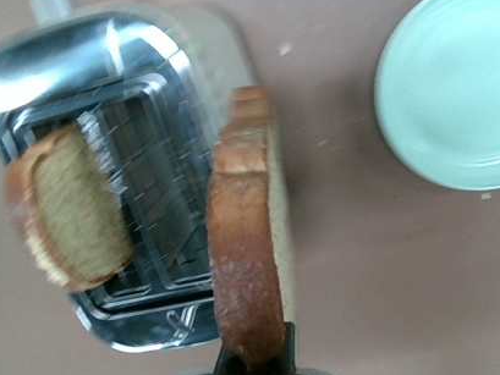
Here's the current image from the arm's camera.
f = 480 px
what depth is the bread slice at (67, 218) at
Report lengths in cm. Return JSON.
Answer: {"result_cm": 31}
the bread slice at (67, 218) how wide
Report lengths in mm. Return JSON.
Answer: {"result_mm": 62}
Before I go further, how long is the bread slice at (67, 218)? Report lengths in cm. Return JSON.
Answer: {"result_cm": 10}
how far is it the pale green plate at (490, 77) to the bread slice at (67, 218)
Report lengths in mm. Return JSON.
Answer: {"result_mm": 380}
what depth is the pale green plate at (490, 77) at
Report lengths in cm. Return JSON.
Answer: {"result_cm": 44}
